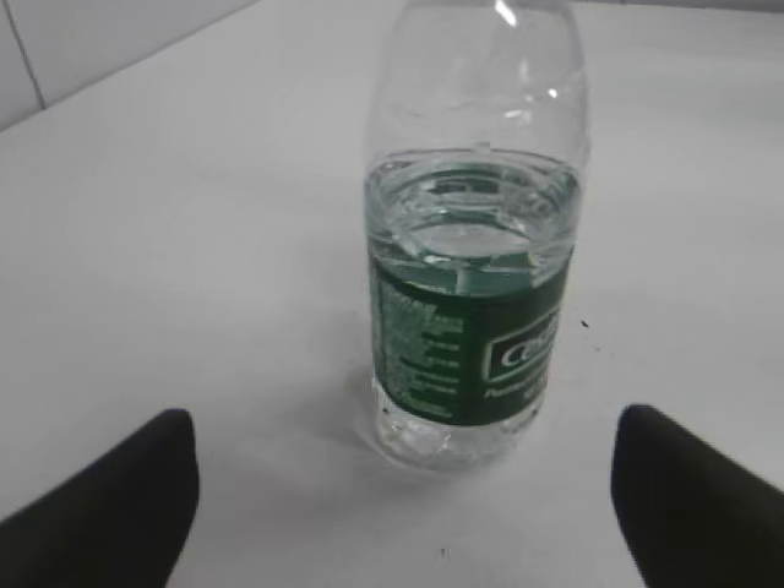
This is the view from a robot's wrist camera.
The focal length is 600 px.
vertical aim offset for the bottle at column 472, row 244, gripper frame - Up: 3 cm.
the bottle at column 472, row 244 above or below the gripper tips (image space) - Above.
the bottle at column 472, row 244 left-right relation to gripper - Right.
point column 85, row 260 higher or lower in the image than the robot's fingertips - Higher.
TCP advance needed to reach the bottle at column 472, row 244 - 5 cm.
